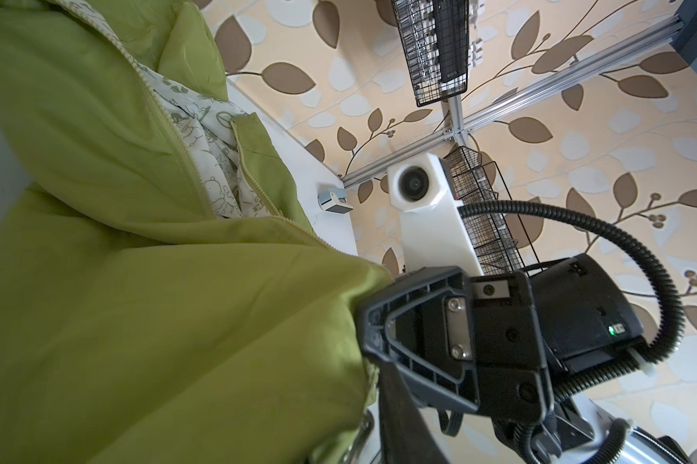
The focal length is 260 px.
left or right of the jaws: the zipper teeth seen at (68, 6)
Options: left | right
left
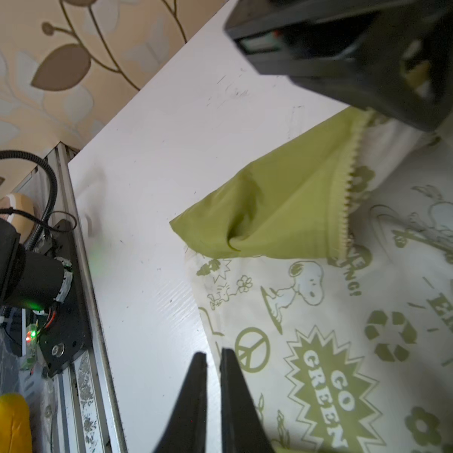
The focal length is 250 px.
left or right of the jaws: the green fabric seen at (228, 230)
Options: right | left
right
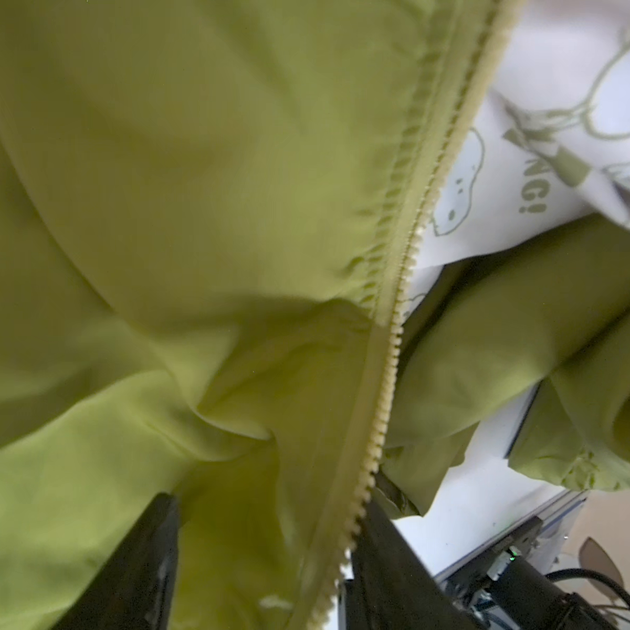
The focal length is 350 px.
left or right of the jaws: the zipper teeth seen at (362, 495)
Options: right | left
right
